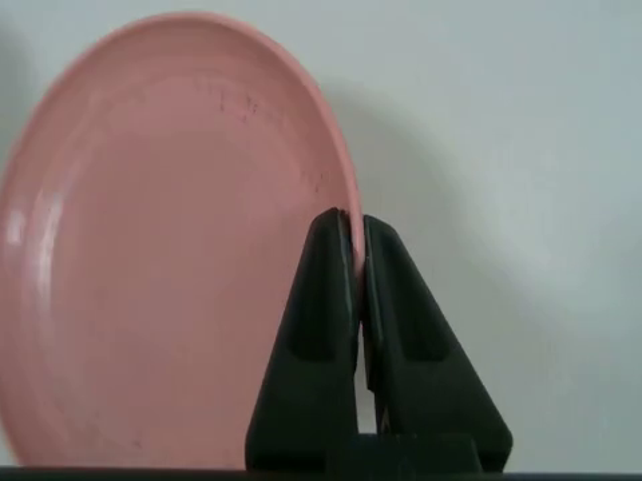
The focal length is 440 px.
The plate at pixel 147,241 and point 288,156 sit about 7 centimeters from each other.
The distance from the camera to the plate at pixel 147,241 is 18 centimeters.
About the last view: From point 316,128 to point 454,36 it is 14 centimeters.
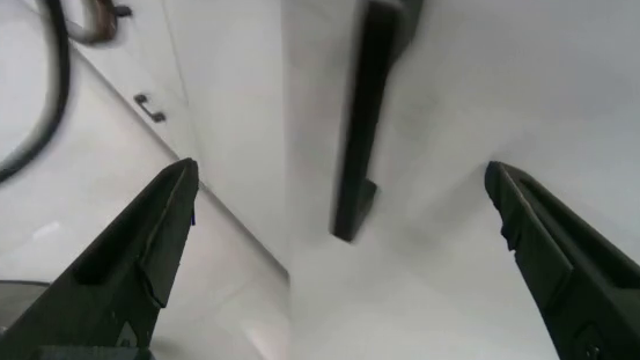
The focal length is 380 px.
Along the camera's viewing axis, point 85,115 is 111 centimeters out.
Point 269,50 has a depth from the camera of 36 centimeters.
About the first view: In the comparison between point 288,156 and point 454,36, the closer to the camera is point 288,156.
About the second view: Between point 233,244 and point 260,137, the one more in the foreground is point 260,137.
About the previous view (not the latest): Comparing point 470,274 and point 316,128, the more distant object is point 470,274.
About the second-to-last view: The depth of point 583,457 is 17 centimeters.
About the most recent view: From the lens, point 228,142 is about 54 centimeters away.
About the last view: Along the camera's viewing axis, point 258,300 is 74 centimeters out.
